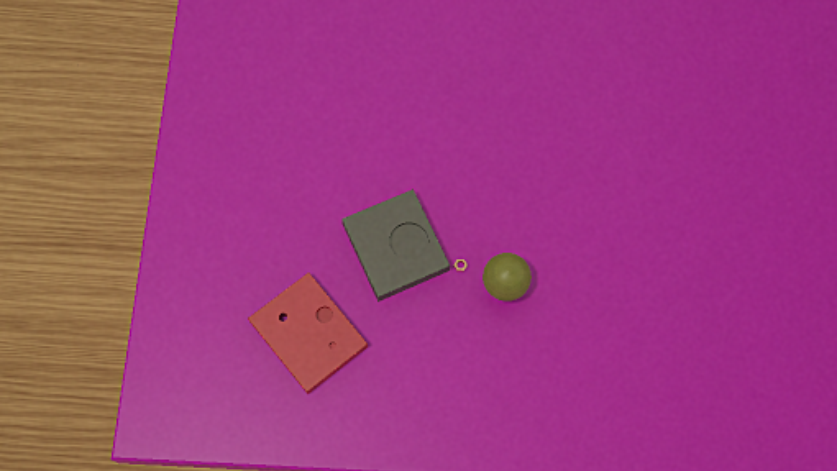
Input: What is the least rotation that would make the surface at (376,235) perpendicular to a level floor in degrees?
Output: 90 degrees.
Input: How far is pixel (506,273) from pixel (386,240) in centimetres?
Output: 10.5 centimeters.
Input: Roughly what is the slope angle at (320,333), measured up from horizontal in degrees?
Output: 1 degree.
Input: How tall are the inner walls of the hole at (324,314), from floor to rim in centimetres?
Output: 0.6 centimeters.
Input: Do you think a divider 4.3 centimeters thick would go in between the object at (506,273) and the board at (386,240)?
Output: No.
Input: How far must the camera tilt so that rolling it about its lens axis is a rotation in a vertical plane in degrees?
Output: 72 degrees.
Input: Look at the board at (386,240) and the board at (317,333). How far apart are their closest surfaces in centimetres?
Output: 3.0 centimeters.
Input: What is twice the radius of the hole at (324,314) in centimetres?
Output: 1.4 centimeters.
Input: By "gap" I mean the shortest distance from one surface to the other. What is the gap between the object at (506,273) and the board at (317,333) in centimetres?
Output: 10.5 centimeters.
